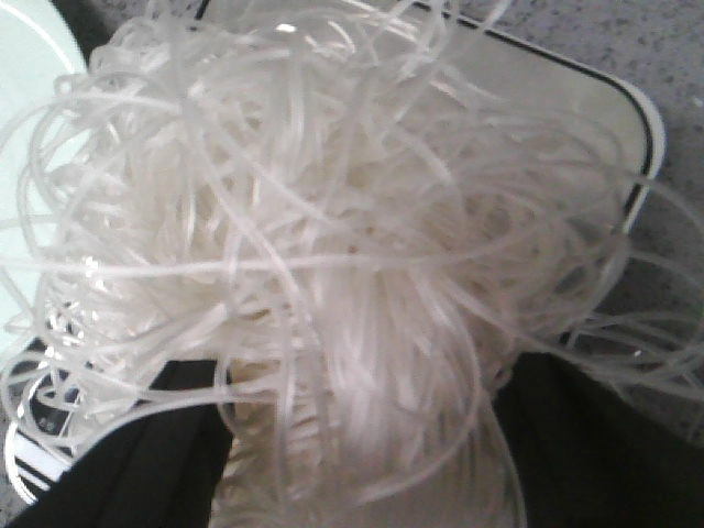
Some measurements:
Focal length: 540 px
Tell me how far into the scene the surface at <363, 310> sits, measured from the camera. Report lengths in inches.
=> 3.7
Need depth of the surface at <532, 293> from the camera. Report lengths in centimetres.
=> 11.0
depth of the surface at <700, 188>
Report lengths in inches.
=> 7.0
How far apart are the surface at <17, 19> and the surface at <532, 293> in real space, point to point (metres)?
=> 0.212
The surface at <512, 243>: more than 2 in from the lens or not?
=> Yes
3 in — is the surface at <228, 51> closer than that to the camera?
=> No
